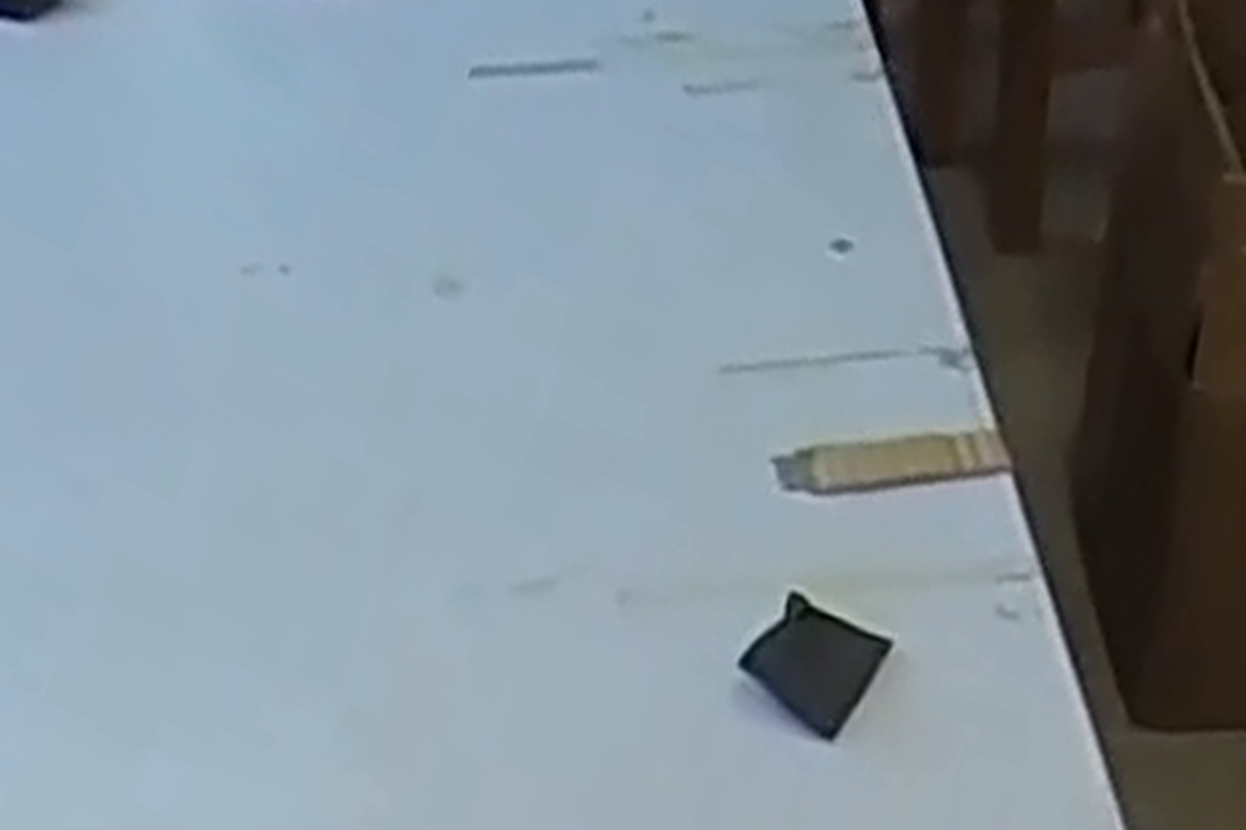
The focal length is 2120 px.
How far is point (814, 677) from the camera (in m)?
0.615
